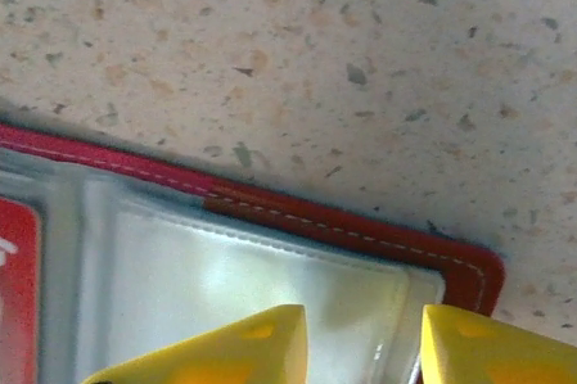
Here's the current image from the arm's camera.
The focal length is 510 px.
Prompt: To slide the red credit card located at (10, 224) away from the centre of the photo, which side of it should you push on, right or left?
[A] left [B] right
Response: B

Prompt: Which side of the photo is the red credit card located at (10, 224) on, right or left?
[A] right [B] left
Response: B

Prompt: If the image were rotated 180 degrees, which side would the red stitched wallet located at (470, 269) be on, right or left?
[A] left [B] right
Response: A

